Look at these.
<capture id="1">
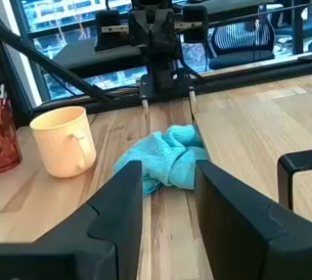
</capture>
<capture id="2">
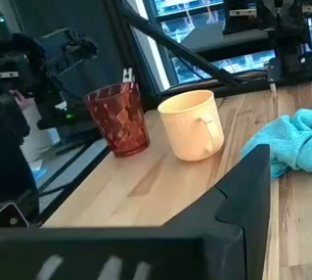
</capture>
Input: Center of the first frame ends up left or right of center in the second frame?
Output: Right.
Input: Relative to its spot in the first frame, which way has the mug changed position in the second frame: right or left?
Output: Right.
